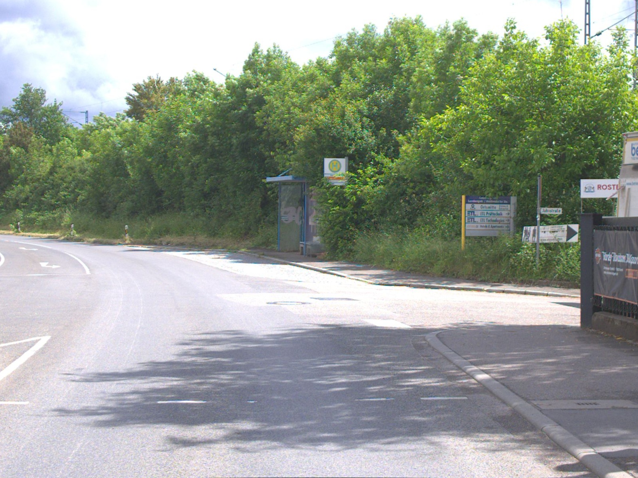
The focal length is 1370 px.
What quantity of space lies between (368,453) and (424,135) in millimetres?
37512

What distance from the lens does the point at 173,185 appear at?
77.3 meters

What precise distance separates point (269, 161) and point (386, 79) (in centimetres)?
1390

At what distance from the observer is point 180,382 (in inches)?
479

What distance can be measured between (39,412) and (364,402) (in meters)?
2.53

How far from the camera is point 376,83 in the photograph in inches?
1921

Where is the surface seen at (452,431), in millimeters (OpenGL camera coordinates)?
(928, -1324, -9478)

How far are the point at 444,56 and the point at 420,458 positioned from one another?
34239 millimetres

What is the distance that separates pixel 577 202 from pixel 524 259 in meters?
2.60

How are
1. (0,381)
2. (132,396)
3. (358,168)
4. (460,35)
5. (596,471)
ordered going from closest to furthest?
(596,471)
(132,396)
(0,381)
(460,35)
(358,168)

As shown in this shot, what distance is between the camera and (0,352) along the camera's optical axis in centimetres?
1500

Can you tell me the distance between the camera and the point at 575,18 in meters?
36.7

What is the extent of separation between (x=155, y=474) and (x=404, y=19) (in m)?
44.9

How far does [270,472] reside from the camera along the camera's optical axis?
811 cm

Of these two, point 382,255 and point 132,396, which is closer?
point 132,396

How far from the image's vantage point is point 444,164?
42.4 meters

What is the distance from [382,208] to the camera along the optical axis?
44719 mm

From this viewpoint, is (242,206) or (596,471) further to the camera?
(242,206)

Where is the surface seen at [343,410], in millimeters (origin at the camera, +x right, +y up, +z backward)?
(188, -1313, -10490)

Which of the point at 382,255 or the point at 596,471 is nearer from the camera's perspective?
the point at 596,471

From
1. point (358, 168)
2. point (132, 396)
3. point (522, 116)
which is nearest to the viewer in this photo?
point (132, 396)

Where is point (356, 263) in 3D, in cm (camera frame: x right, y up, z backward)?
(114, -76, -4177)

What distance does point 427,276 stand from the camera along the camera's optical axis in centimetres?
3568
